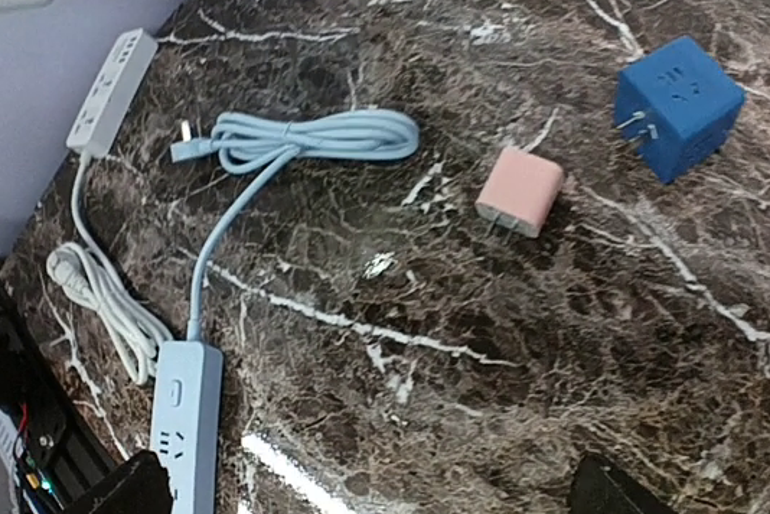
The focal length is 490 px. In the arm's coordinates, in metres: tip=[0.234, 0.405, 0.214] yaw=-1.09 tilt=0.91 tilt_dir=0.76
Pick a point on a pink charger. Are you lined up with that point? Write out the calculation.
Pink charger: pixel (522, 185)
Where the gripper would land if lowered straight down: (489, 455)
Gap right in the picture ≈ 0.036 m
Gap up in the picture ≈ 0.154 m
Picture right, in the arm's axes = (cos(yaw), sin(yaw)) = (cos(-1.09), sin(-1.09)) = (0.462, -0.887)
Picture up, in the arm's axes = (-sin(yaw), cos(yaw)) = (0.887, 0.462)
Move = gap right * picture right + gap up * picture up = 0.036 * (0.462, -0.887) + 0.154 * (0.887, 0.462) = (0.153, 0.039) m
Target = tip + move = (0.234, 0.405) + (0.153, 0.039) = (0.387, 0.444) m
Length of the move = sqrt(0.153^2 + 0.039^2) = 0.158 m
Lined up (within 0.02 m)? 0.158 >= 0.02, so no
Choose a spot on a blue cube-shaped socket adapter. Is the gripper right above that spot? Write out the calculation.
Blue cube-shaped socket adapter: pixel (679, 104)
Where the gripper would land if lowered straight down: (489, 455)
Gap right in the picture ≈ 0.137 m
Gap up in the picture ≈ 0.172 m
Picture right, in the arm's axes = (cos(yaw), sin(yaw)) = (cos(-1.09), sin(-1.09)) = (0.462, -0.887)
Picture up, in the arm's axes = (-sin(yaw), cos(yaw)) = (0.887, 0.462)
Move = gap right * picture right + gap up * picture up = 0.137 * (0.462, -0.887) + 0.172 * (0.887, 0.462) = (0.216, -0.042) m
Target = tip + move = (0.234, 0.405) + (0.216, -0.042) = (0.450, 0.363) m
Length of the move = sqrt(0.216^2 + (-0.042)^2) = 0.220 m
Lined up (within 0.02 m)? 0.220 >= 0.02, so no
